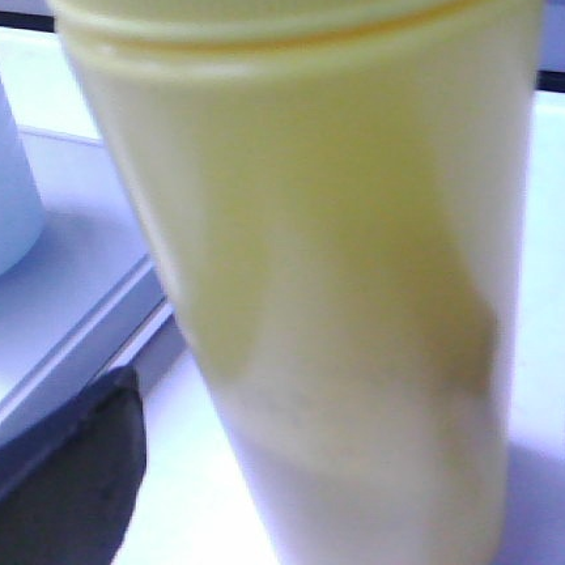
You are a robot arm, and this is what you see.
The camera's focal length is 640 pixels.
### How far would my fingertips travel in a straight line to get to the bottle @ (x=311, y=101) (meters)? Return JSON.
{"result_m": 0.066}

